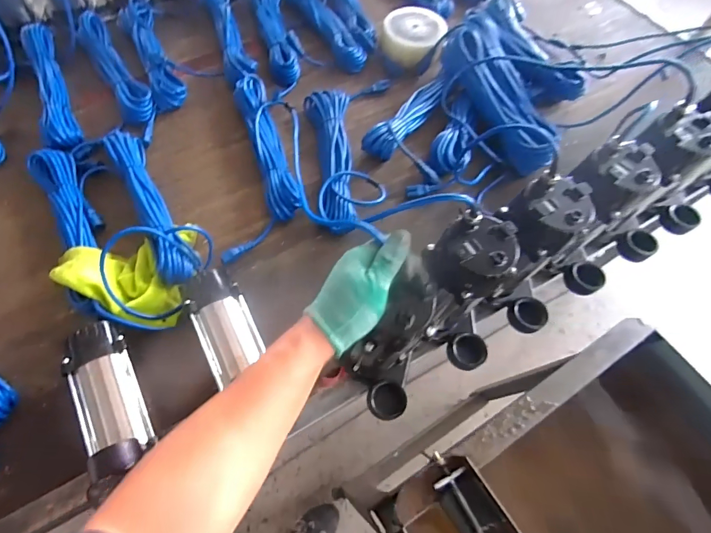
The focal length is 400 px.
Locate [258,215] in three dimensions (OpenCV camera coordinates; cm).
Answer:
(-19.1, -9.9, 75.4)

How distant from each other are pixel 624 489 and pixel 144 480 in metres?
0.900

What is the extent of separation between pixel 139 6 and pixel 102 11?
0.434ft

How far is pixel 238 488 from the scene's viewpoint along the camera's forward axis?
328 millimetres

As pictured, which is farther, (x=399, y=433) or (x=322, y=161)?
(x=399, y=433)

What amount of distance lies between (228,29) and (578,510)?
50.85 inches

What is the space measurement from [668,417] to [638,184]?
527 millimetres

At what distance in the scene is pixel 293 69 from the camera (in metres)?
0.882

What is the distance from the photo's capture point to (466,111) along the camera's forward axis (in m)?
0.871

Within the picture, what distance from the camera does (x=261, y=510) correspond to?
3.883 feet

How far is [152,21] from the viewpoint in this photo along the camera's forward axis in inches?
35.50

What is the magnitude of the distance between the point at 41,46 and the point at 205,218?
0.565 meters

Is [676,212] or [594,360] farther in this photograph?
[676,212]

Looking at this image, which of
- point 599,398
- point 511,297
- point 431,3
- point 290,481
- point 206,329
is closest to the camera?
point 206,329

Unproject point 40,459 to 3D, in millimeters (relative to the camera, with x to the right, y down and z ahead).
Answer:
(-464, 283, 532)

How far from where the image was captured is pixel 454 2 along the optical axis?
104.8 centimetres

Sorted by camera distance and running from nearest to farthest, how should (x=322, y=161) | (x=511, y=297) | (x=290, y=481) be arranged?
(x=511, y=297) → (x=322, y=161) → (x=290, y=481)

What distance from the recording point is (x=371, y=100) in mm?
918

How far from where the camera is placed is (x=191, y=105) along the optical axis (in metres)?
0.831

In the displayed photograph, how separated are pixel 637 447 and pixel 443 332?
48.6cm

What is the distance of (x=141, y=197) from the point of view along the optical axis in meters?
0.664

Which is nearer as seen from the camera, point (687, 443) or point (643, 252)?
point (643, 252)

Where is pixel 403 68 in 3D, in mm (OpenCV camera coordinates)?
(104, -464, 951)
